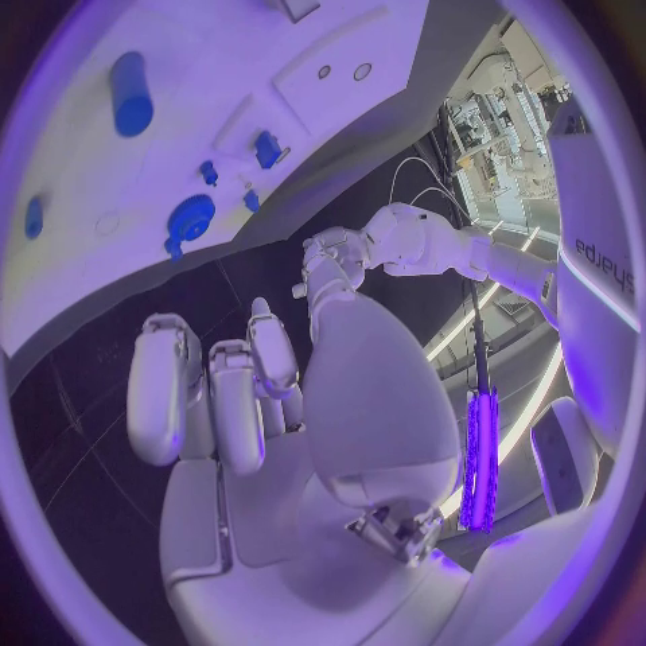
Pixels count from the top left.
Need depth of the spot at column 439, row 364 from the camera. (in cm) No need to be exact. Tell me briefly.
283 centimetres.
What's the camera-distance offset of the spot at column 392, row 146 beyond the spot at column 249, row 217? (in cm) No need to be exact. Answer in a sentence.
I'd say 8 centimetres.
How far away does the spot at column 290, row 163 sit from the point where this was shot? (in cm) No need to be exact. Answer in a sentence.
Its depth is about 23 centimetres.
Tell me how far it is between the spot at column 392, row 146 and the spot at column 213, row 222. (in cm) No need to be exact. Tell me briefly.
Estimated: 49 centimetres.
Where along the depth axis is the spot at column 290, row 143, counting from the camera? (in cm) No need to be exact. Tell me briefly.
About 18 centimetres.
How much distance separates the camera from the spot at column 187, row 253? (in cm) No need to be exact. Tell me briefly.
Around 26 centimetres.
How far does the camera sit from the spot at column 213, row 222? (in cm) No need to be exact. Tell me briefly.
Depth: 24 centimetres.
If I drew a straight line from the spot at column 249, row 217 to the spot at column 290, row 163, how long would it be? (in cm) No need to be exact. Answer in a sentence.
My estimate is 13 centimetres.
